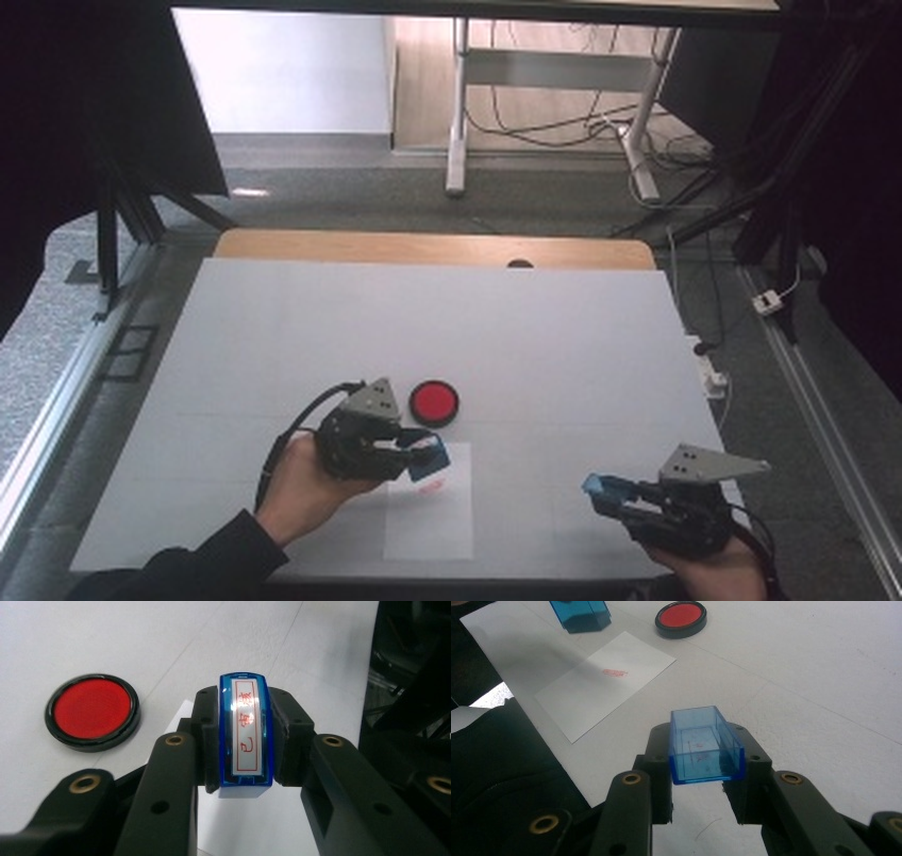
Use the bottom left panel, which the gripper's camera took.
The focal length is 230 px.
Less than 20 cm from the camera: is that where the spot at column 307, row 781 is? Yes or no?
Yes.
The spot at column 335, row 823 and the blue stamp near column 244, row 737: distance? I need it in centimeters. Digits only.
3.8
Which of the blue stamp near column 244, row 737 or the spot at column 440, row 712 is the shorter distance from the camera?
blue stamp near column 244, row 737
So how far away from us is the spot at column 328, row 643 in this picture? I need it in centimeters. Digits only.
28.9
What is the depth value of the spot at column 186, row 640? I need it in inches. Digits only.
9.8
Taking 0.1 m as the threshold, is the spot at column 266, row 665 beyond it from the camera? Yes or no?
Yes.
